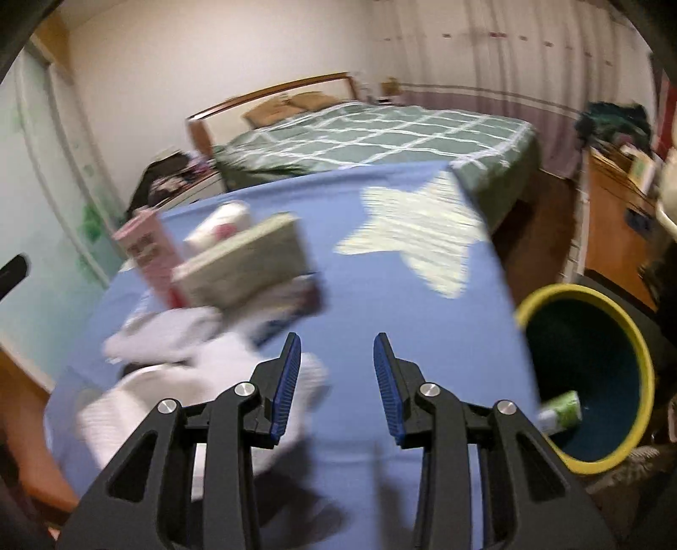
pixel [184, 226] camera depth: 0.44 metres
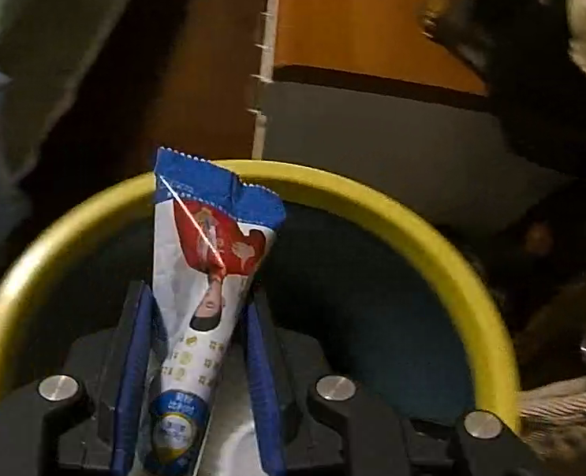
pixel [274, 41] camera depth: 0.52 metres
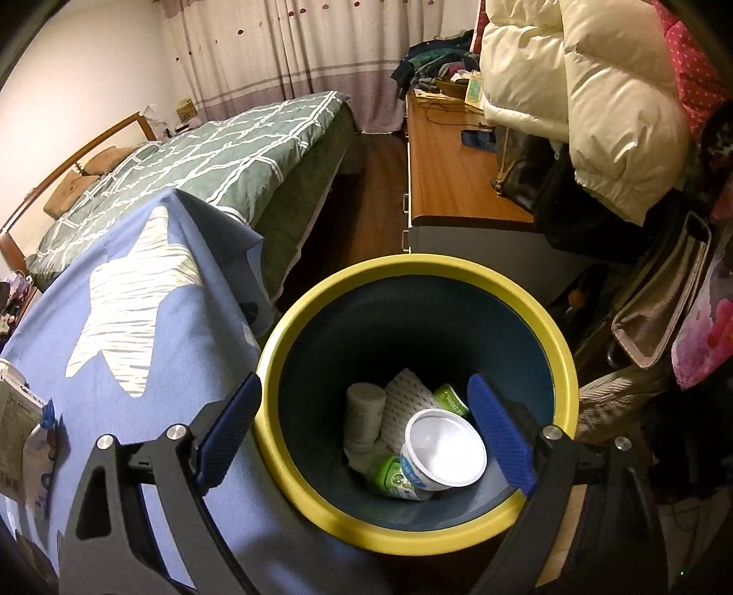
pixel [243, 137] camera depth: 1.09 metres
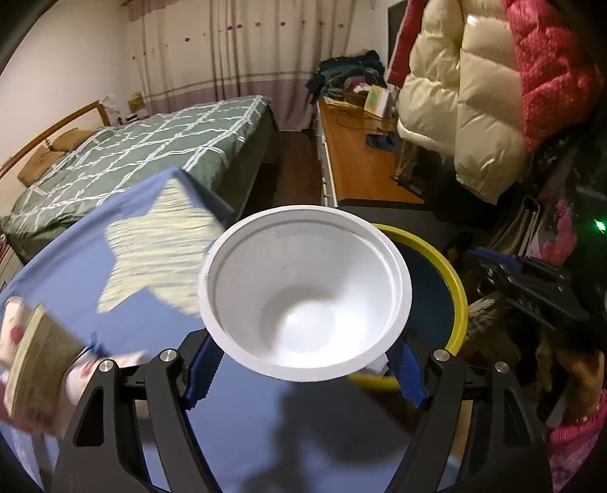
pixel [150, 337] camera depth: 0.16 metres
